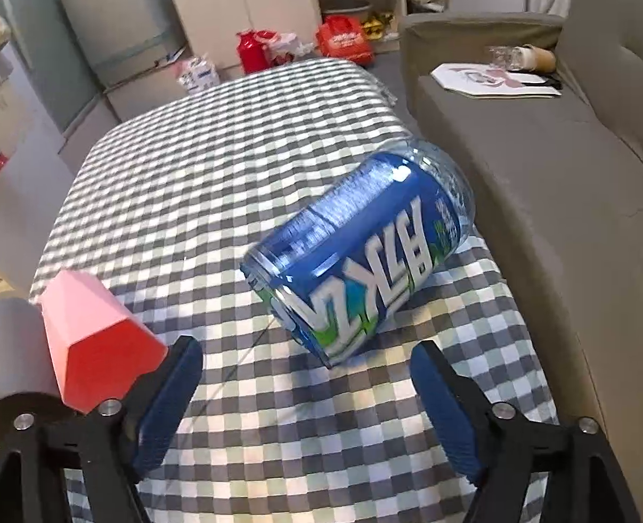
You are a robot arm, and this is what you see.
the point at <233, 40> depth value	141 centimeters
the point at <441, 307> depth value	17 centimeters
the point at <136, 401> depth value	7 centimeters
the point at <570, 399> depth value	32 centimeters
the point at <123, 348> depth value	14 centimeters
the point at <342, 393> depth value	16 centimeters
